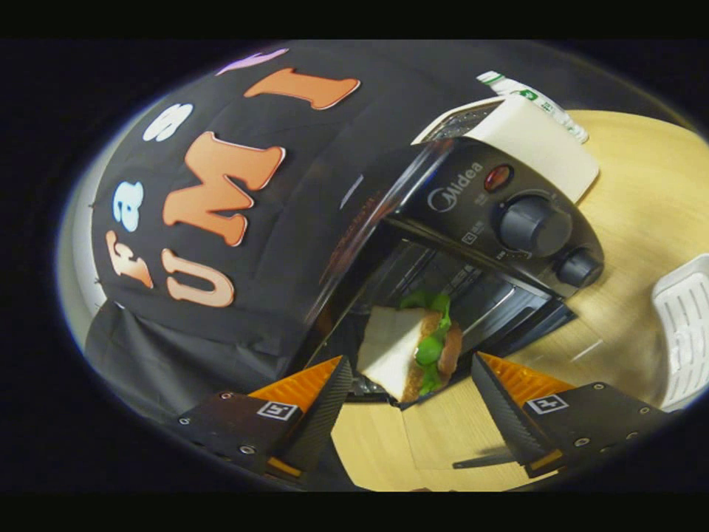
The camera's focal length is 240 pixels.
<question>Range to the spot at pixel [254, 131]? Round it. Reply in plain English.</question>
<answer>It's roughly 42 centimeters from the lens.</answer>
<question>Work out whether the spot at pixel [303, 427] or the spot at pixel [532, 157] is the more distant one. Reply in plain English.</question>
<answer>That's the spot at pixel [532, 157].</answer>
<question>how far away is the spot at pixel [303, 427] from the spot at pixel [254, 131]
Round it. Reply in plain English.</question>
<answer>About 57 centimeters, straight-line.</answer>
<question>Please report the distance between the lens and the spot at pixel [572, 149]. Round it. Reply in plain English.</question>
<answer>I'd estimate 14 centimeters.</answer>
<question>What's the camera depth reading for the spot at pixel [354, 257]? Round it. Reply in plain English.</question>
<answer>About 11 centimeters from the camera.</answer>
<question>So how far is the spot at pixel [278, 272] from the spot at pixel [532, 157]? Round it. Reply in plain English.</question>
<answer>Around 62 centimeters.</answer>
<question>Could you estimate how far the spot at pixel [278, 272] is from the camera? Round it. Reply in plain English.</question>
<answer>The camera is 64 centimeters from the spot at pixel [278, 272].</answer>
